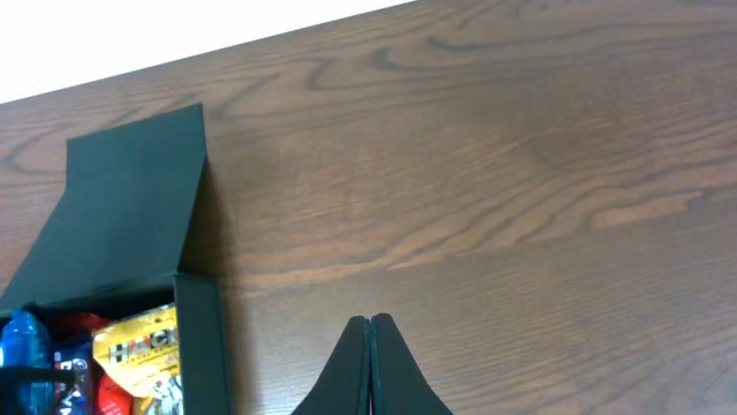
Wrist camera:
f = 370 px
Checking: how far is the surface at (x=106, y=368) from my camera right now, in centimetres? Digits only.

36.8

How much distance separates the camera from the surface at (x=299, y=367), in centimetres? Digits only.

39.9

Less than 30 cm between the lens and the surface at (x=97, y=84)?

no

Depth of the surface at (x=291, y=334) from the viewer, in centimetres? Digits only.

41.0

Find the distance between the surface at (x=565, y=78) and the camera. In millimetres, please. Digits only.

449

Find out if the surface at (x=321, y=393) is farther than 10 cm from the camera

no

